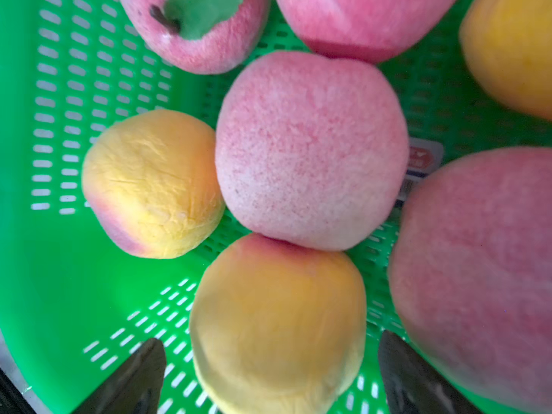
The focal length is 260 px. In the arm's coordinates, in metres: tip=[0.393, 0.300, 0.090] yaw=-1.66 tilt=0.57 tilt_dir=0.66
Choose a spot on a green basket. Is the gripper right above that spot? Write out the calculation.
Green basket: pixel (32, 269)
Spot straight below the gripper: (271, 350)
Offset right in the picture ≈ -0.130 m
Offset up in the picture ≈ 0.016 m
Picture right, in the arm's axes = (cos(yaw), sin(yaw)) = (cos(-1.66), sin(-1.66)) = (-0.089, -0.996)
Picture up, in the arm's axes = (-sin(yaw), cos(yaw)) = (0.996, -0.089)
Move = offset right * picture right + offset up * picture up = -0.130 * (-0.089, -0.996) + 0.016 * (0.996, -0.089) = (0.028, 0.128) m
Goal = tip + move = (0.393, 0.300) + (0.028, 0.128) = (0.421, 0.428) m
Length of the move = sqrt(0.028^2 + 0.128^2) = 0.131 m
Lined up (within 0.02 m)? 0.131 >= 0.02, so no
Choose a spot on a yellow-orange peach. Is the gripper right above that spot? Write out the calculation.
Yellow-orange peach: pixel (277, 300)
Spot straight below the gripper: (271, 350)
Offset right in the picture ≈ 0.004 m
Offset up in the picture ≈ 0.021 m
Picture right, in the arm's axes = (cos(yaw), sin(yaw)) = (cos(-1.66), sin(-1.66)) = (-0.089, -0.996)
Picture up, in the arm's axes = (-sin(yaw), cos(yaw)) = (0.996, -0.089)
Move = offset right * picture right + offset up * picture up = 0.004 * (-0.089, -0.996) + 0.021 * (0.996, -0.089) = (0.021, -0.006) m
Goal = tip + move = (0.393, 0.300) + (0.021, -0.006) = (0.414, 0.294) m
Length of the move = sqrt(0.021^2 + (-0.006)^2) = 0.022 m
Lined up (within 0.02 m)? 0.022 >= 0.02, so no
